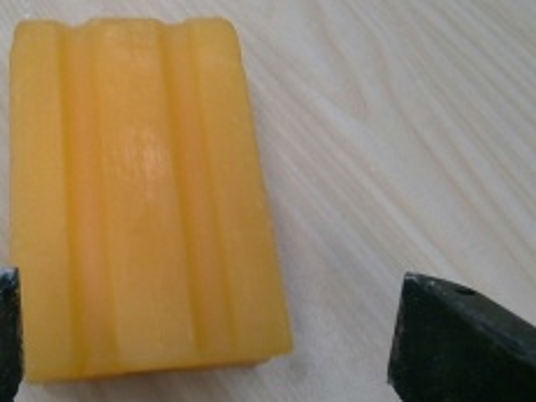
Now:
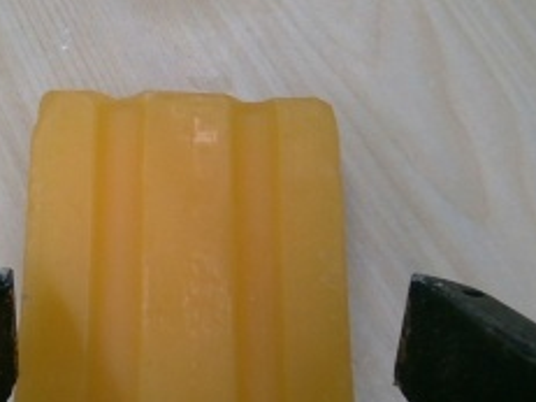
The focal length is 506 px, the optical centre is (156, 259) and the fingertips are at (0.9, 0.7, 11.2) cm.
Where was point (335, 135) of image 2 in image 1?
[236, 42]
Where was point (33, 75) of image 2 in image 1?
[4, 37]
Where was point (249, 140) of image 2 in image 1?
[174, 56]
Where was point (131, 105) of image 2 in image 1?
[83, 31]
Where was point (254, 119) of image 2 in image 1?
[176, 38]
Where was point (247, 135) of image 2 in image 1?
[172, 52]
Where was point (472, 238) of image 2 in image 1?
[359, 131]
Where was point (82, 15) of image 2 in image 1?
out of view
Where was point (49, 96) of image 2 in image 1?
[21, 26]
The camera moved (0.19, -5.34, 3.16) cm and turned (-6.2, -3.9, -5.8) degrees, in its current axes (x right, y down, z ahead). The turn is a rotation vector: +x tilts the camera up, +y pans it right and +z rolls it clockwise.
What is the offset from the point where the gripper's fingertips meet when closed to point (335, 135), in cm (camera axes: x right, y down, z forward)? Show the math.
In image 1: (236, 42)
Lens distortion: small
Corrected for the turn = (236, 42) rotated by (6.2, 3.9, 5.8) degrees = (303, -18)
Shift in y = -18 − 135 = -153 px
Pixels from centre = -18 − 259 = -277 px
Depth = (focal length × move down − pixels from centre × move ahead) / shift = (506 × (-5.34) − (-277) × 3.16) / (-153) = (-2702.04 − (-875.32)) / (-153) = -1826.72 / (-153) = 11.9 cm
Right of the camera = (x − centre x) × depth / focal length = (335 − 156) × 11.9 / 506 = 4.2 cm
Down from the camera = (y − centre y) × depth / focal length = (135 − 259) × 11.9 / 506 = -2.9 cm
From the fingertips = (right, down, depth) − fingertips = (4.2, -2.9, 11.9) − (0.9, 0.7, 11.2) = (3.3, -3.6, 0.7) cm
Would closing now pinch that exact spot? no
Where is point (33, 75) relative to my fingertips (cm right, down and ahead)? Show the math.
In image 1: (4, 37)
Lens distortion: small
Corrected for the turn = (4, 37) rotated by (6.2, 3.9, 5.8) degrees = (60, -41)
Shift in y = -41 − 75 = -116 px
Pixels from centre = -41 − 259 = -300 px
Depth = (focal length × move down − pixels from centre × move ahead) / shift = (506 × (-5.34) − (-300) × 3.16) / (-116) = (-2702.04 − (-948)) / (-116) = -1754.04 / (-116) = 15.1 cm
Right of the camera = (x − centre x) × depth / focal length = (33 − 156) × 15.1 / 506 = -3.7 cm
Down from the camera = (y − centre y) × depth / focal length = (75 − 259) × 15.1 / 506 = -5.5 cm
From the fingertips = (right, down, depth) − fingertips = (-3.7, -5.5, 15.1) − (0.9, 0.7, 11.2) = (-4.6, -6.2, 3.9) cm
Would closing now pinch that exact spot? no
